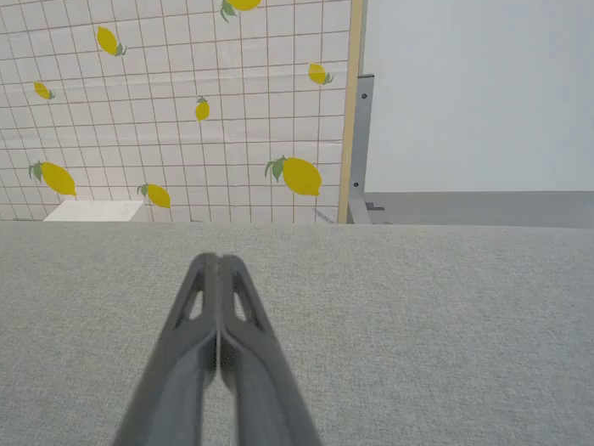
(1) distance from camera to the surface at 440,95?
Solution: 1.015 m
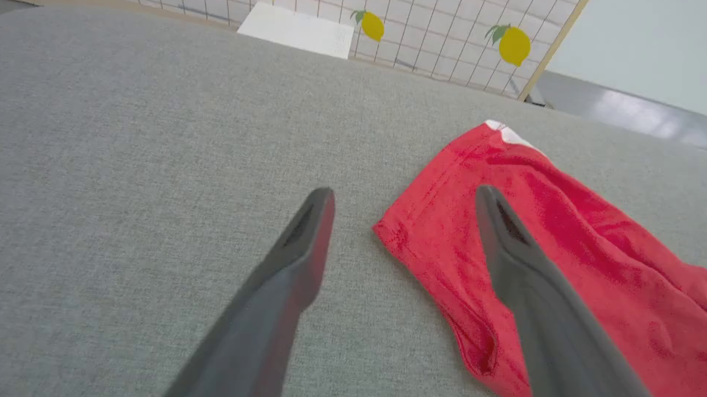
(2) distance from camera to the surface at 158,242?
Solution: 0.206 m
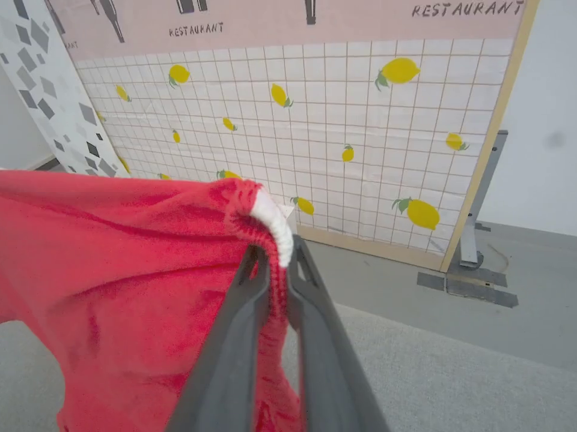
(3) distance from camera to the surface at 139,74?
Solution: 0.880 m
